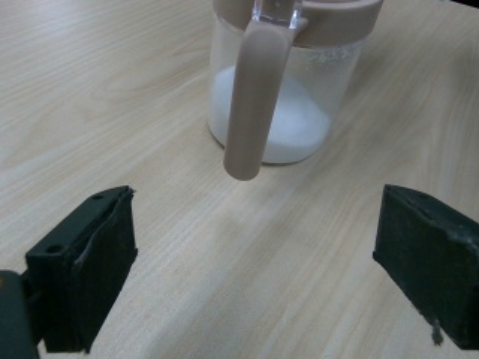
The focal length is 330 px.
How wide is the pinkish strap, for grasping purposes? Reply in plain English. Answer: Around 0.017 metres, I'd say.
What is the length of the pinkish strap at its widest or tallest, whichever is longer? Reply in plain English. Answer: Best guess, 0.066 metres.
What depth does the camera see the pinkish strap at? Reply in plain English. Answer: Roughly 0.127 metres from the viewpoint.
